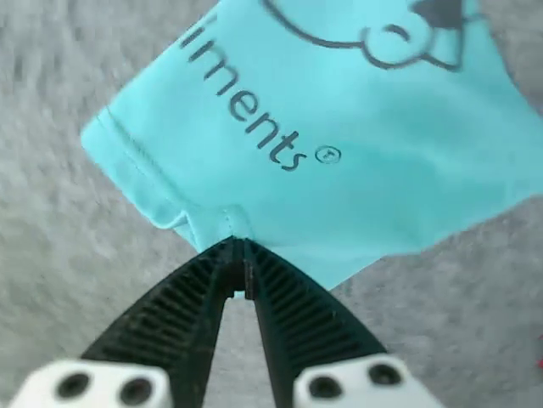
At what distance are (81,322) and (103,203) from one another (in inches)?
3.41

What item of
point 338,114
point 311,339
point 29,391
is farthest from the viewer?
point 338,114

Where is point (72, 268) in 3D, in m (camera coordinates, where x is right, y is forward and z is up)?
(-0.115, 0.230, -0.041)

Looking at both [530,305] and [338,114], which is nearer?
[338,114]

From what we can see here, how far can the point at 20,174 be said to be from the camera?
0.207 m

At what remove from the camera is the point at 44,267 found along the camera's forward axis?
0.230m

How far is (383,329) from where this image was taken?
0.232 m

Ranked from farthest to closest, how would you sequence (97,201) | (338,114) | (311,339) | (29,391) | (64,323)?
(64,323) → (97,201) → (338,114) → (311,339) → (29,391)

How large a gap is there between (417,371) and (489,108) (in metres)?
0.165

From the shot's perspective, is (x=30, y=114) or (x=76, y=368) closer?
(x=76, y=368)

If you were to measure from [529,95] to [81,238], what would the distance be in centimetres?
24.1

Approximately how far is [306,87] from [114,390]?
139 mm

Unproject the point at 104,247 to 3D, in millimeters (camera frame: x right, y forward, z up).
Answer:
(-93, 223, -28)

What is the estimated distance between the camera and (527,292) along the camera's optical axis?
21.7 cm

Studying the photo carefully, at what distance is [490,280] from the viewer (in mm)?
215

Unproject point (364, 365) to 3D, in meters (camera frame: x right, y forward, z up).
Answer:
(0.020, 0.079, -0.034)

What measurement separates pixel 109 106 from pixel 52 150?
4.4 centimetres

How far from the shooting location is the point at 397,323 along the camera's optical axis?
0.754 ft

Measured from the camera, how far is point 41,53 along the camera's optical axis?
0.185m

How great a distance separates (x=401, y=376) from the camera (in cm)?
7.7

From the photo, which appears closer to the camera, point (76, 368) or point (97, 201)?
point (76, 368)

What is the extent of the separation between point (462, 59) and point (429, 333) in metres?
0.155

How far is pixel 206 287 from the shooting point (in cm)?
10.8
